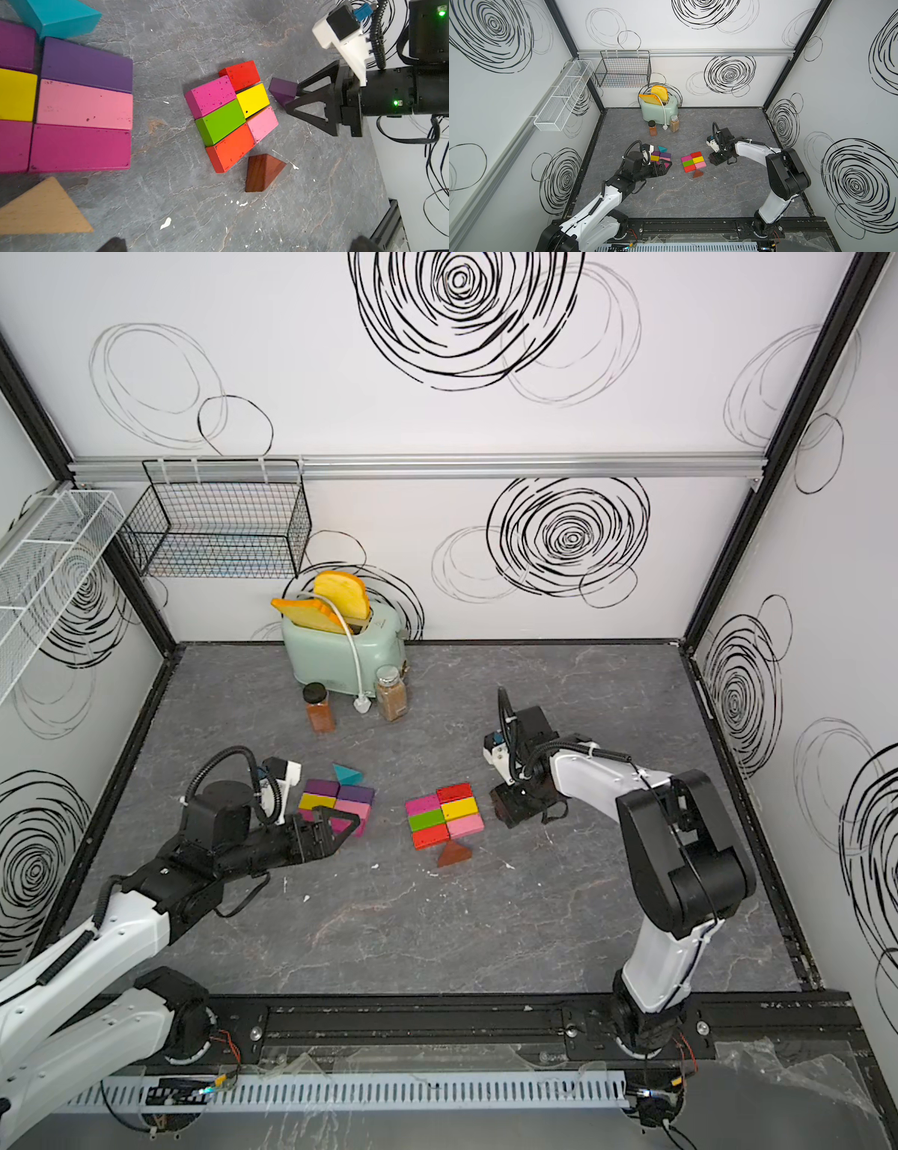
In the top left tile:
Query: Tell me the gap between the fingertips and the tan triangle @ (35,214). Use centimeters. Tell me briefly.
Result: The separation between the fingertips and the tan triangle @ (35,214) measures 11.5 cm.
